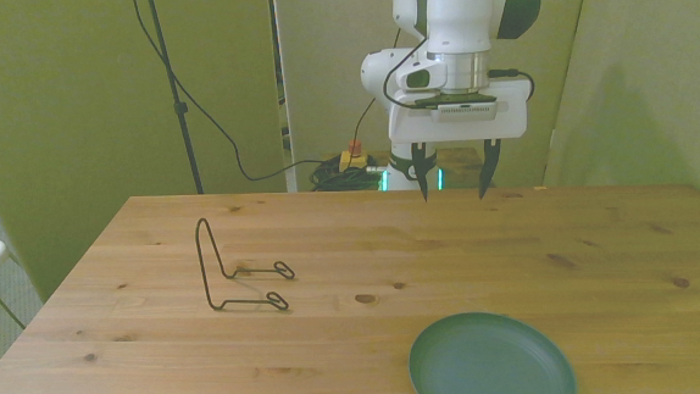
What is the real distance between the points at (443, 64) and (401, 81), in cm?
5.8
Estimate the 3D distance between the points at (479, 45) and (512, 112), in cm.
11.1
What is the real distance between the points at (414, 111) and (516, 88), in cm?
14.3
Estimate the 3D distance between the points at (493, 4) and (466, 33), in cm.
5.2
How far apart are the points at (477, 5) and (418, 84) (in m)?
0.118
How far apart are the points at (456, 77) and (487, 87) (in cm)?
5.8
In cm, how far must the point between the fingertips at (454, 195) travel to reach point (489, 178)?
6.0
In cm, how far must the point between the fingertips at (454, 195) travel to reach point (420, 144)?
10.6
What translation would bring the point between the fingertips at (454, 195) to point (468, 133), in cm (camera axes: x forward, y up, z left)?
-6.4, 8.6, -0.6
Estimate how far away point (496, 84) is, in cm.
67.2
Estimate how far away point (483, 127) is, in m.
0.687
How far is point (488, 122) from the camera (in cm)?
68.3
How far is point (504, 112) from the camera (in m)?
0.676
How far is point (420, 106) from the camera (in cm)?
68.1
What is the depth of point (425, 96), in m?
0.662
